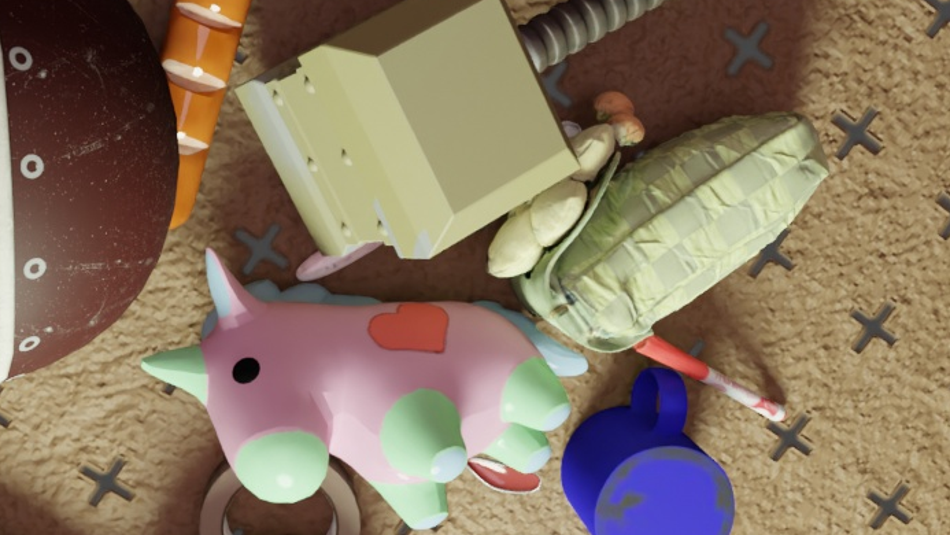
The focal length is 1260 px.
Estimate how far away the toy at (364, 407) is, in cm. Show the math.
Opposite edges: (142, 362), (549, 443)
True size ≈ 22.8 cm
Apparent size = √((549 − 142)² + (443 − 362)²) = 415 px
Depth = focal length × true size / apparent size = 1260 × 22.8 / 415 = 69.2 cm
